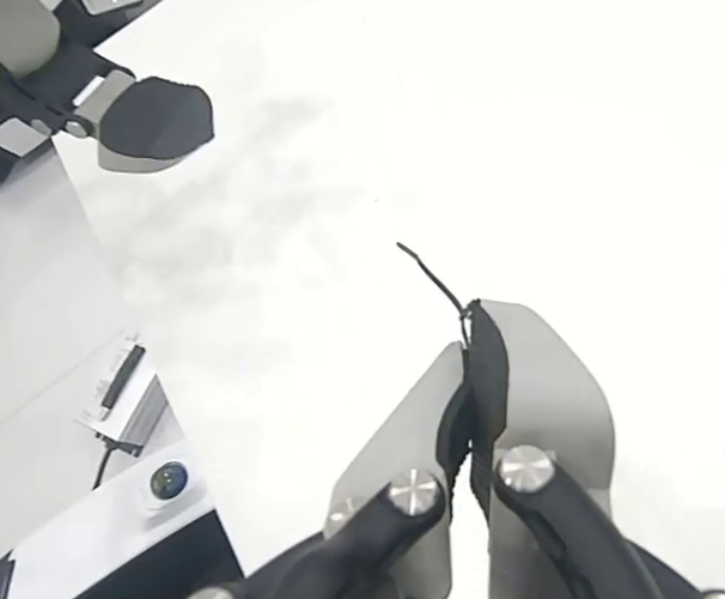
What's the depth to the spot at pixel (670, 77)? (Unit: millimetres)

318

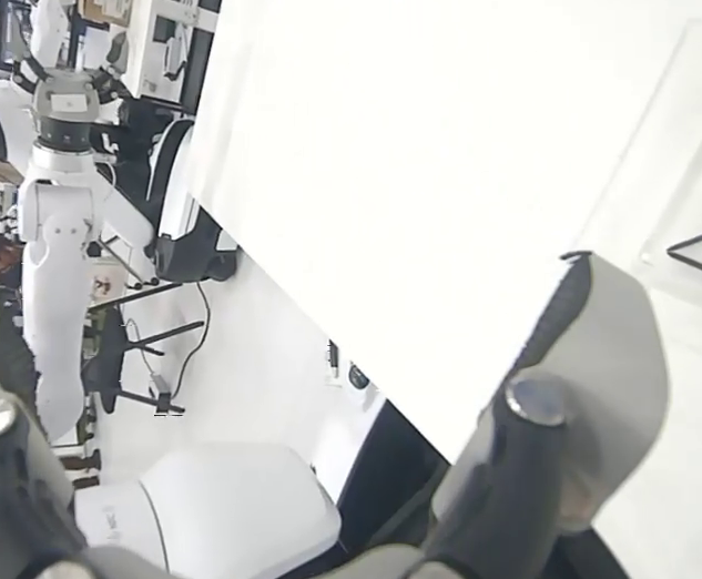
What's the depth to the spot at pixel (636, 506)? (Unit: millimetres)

238

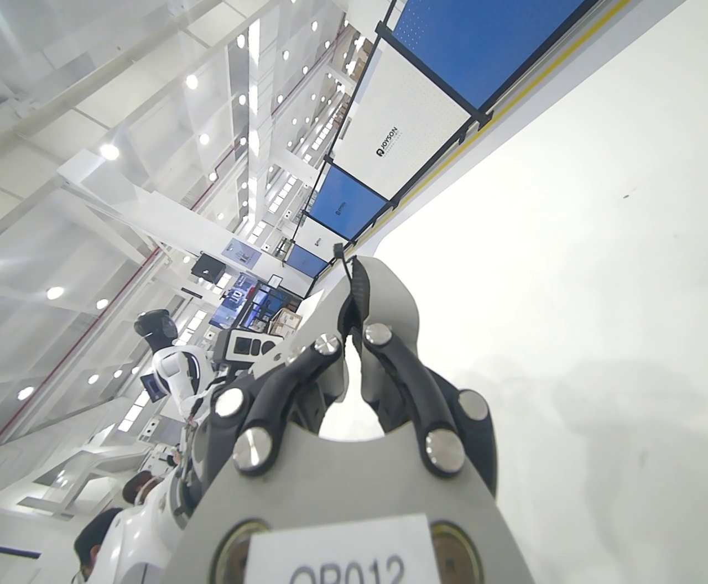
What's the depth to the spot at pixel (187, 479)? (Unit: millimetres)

182

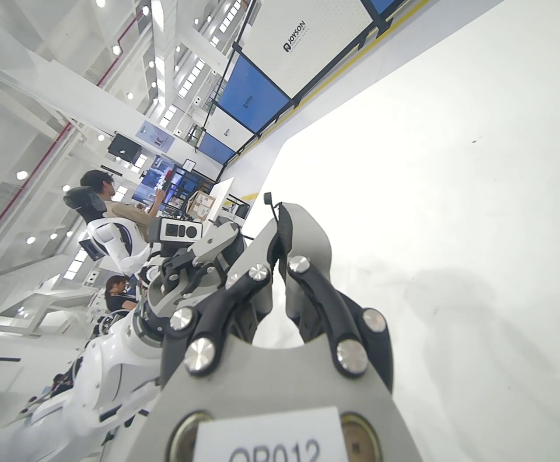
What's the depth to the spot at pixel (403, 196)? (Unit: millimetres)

245

